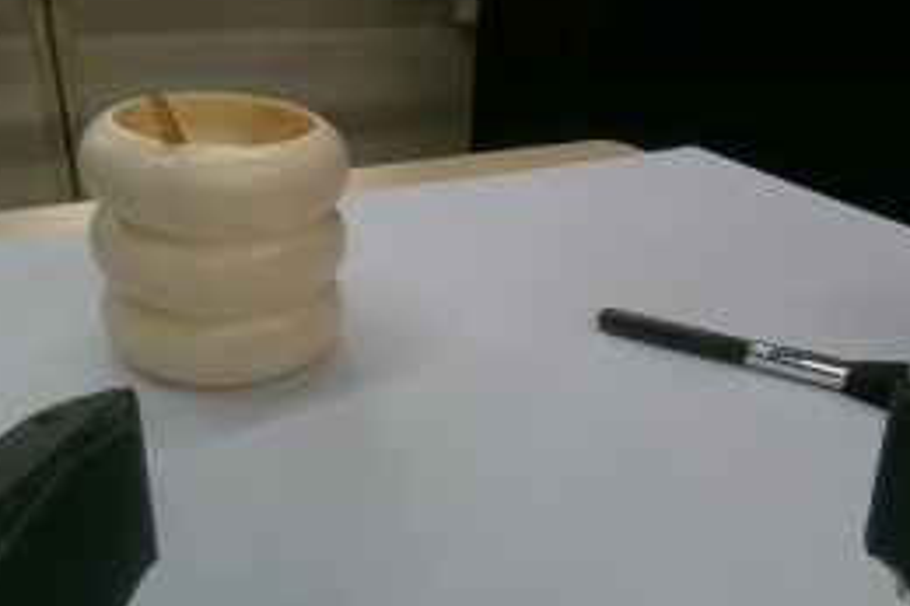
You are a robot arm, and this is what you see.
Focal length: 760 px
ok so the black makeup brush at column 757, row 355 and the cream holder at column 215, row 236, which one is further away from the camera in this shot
the black makeup brush
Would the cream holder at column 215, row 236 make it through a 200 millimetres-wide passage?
yes
